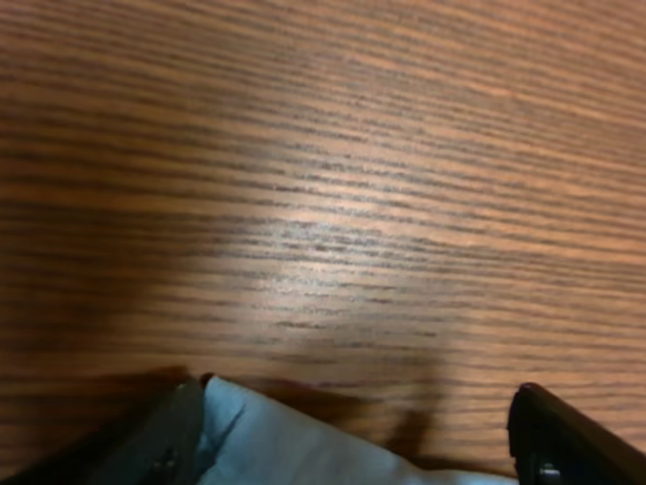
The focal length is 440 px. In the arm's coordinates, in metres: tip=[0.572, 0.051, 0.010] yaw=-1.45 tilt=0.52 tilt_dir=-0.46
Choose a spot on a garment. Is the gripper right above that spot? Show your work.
Garment: at (267, 446)
Spot straight below the gripper: (337, 376)
Offset right in the image ≈ -0.018 m
Offset up in the image ≈ -0.012 m
Image right, in the arm's axes = (cos(yaw), sin(yaw)) = (cos(-1.45), sin(-1.45)) = (0.121, -0.993)
Image up, in the arm's axes = (-sin(yaw), cos(yaw)) = (0.993, 0.121)
Move = offset right × image right + offset up × image up = -0.018 × (0.121, -0.993) + (-0.012) × (0.993, 0.121) = (-0.014, 0.016) m
Target = tip + move = (0.572, 0.051) + (-0.014, 0.016) = (0.558, 0.067) m
Distance to move = √((-0.014)² + 0.016²) = 0.021 m
Lined up (within 0.02 m)? 0.021 ≥ 0.02, so no
